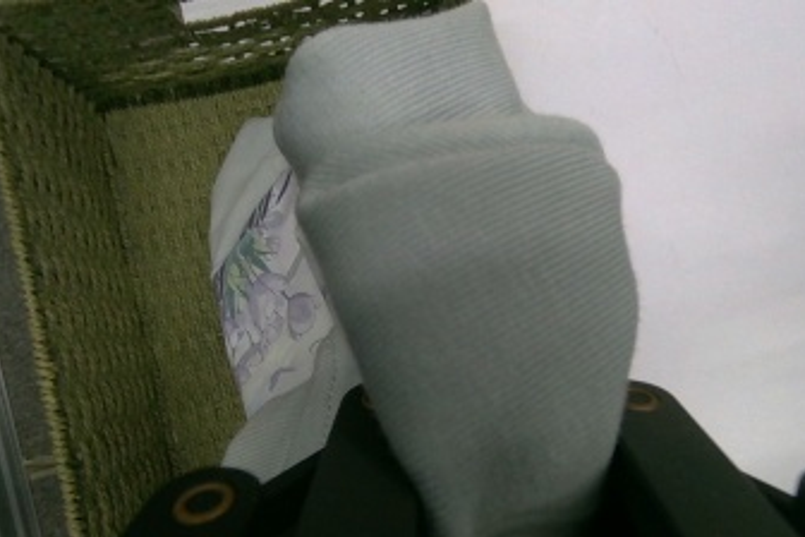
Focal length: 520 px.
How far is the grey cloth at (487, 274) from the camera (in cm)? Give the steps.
True size ≈ 3.8 cm
Edges: (345, 329), (621, 224)
Size in pixels = √((621 − 345)² + (329 − 224)²) = 295 px
Depth = focal length × true size / size in pixels = 520 × 3.8 / 295 = 6.7 cm
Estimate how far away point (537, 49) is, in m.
0.40
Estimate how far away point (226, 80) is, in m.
0.37
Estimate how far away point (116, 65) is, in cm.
33.5
